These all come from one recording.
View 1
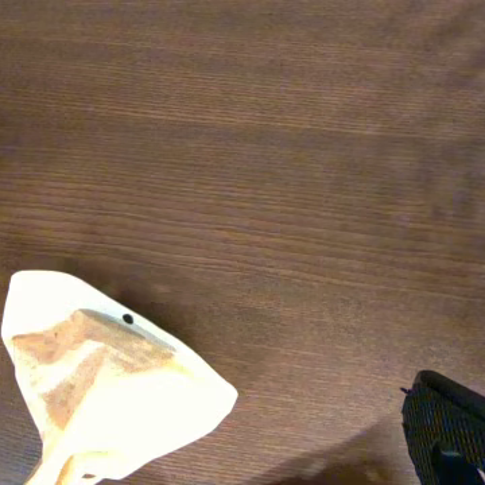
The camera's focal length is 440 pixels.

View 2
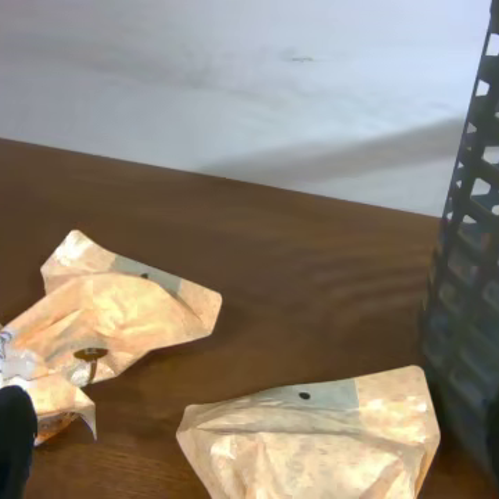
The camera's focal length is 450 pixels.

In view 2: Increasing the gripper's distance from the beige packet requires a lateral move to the left.
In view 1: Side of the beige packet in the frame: left.
